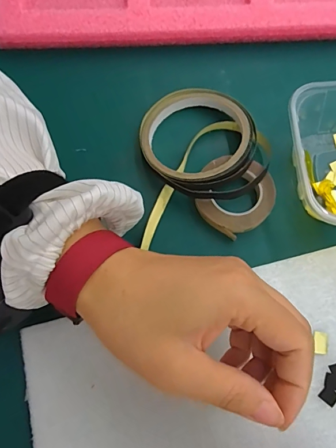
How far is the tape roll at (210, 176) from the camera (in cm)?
30.3
